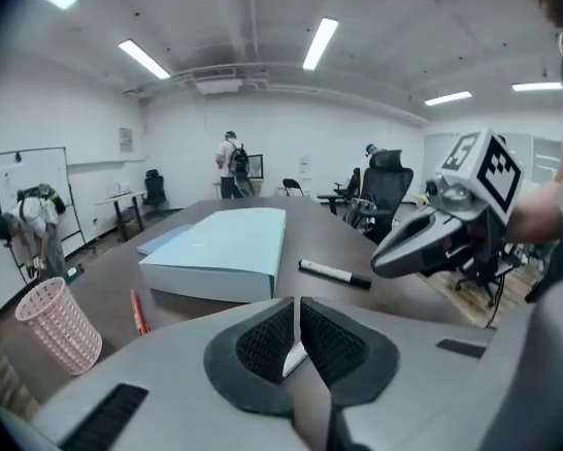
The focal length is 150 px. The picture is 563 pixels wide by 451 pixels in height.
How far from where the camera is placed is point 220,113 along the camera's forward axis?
3.163 metres

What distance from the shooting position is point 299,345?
0.157 meters

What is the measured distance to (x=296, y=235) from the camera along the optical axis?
465 mm

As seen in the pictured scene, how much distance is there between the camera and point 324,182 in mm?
3788

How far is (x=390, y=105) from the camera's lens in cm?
293.4

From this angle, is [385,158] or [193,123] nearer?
[385,158]

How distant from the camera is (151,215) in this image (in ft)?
11.309

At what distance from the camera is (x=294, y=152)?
3565 mm

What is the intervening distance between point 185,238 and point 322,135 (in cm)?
407.9

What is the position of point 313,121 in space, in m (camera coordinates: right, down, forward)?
(0.766, -2.594, 3.361)

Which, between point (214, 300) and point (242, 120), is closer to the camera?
point (214, 300)

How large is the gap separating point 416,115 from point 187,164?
648.9 centimetres

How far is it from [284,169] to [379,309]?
12.427ft

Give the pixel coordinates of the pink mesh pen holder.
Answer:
(58,324)

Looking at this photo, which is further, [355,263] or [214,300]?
[355,263]

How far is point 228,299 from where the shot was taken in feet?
0.758

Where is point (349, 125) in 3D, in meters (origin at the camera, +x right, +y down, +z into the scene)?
(1.724, -2.632, 3.402)

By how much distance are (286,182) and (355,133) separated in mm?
2525
